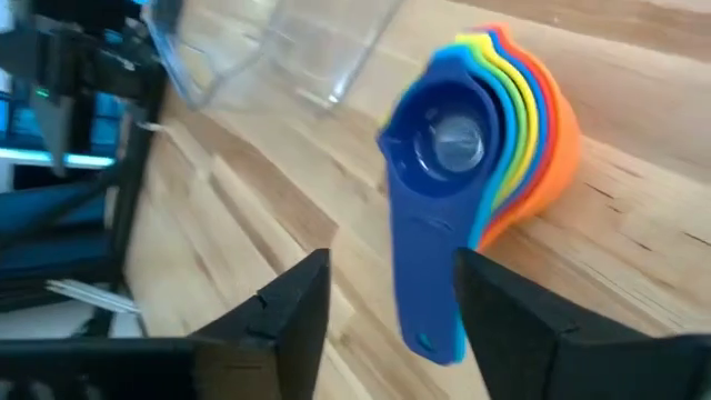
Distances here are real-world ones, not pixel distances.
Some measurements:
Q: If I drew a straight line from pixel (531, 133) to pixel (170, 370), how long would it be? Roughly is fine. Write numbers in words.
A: Five inches
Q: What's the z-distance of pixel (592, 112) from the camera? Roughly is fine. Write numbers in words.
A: Seven inches
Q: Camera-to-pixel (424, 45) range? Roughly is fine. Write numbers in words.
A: Ten inches
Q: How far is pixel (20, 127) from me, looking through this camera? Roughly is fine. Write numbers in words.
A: One hundred nine inches
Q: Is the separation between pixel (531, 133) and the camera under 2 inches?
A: Nope
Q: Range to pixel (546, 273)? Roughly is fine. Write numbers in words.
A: Seven inches
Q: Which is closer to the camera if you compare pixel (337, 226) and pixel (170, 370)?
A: Pixel (170, 370)
